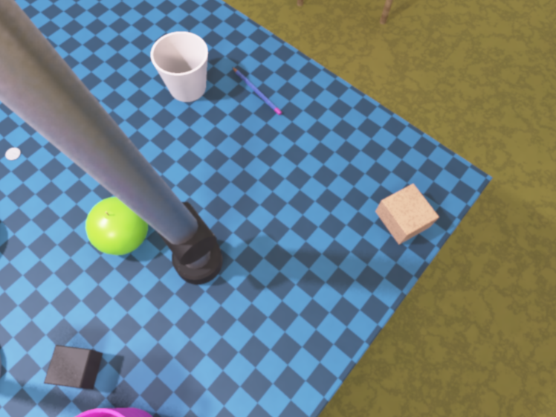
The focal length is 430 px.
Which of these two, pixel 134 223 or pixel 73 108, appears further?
pixel 134 223

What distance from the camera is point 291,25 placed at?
6.297ft

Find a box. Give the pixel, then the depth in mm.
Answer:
(406,213), 628 mm

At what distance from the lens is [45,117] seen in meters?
0.241

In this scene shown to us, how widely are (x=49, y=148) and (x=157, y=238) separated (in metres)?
0.246

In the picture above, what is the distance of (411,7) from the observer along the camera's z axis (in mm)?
1985

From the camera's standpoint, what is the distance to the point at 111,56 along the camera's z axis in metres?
0.786

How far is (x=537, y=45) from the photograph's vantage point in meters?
1.907

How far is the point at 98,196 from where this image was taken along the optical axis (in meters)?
0.672

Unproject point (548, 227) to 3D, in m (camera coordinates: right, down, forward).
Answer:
(0.966, 0.067, 1.553)

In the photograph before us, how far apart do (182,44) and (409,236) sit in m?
0.478

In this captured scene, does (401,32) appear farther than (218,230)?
Yes

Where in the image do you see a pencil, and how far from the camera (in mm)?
(258, 91), 754 mm

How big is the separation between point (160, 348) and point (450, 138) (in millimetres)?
1465

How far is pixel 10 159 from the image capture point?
2.271 ft

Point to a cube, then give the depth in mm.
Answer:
[73,367], 527 mm

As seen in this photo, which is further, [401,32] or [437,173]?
[401,32]

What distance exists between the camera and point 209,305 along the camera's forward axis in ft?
1.993

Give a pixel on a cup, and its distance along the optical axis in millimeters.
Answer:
[180,60], 746 millimeters

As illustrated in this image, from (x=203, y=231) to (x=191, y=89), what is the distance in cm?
31.2

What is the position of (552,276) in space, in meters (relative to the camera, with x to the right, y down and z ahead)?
(0.933, 0.233, 1.477)
